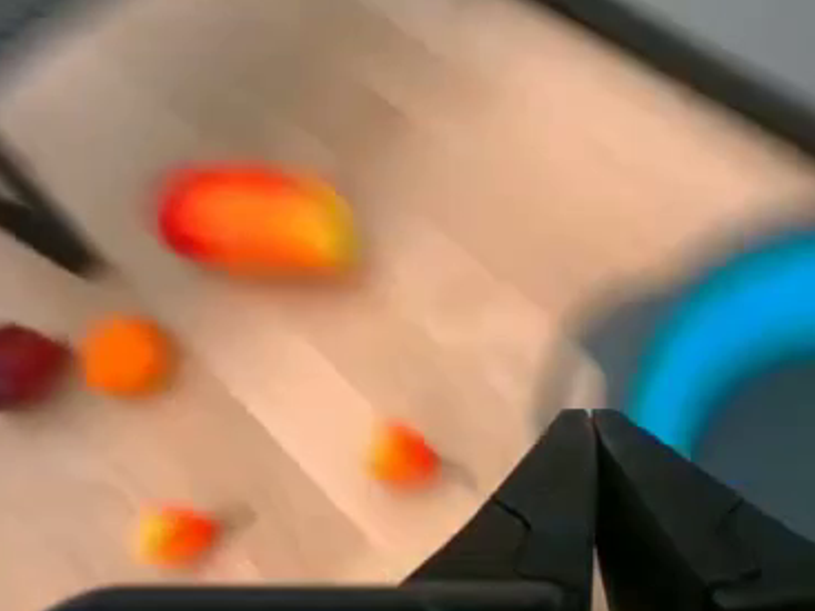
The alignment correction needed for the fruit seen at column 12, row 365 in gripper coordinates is 0.275 meters left and 0.100 meters down.
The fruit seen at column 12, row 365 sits 0.380 meters from the gripper's fingertips.
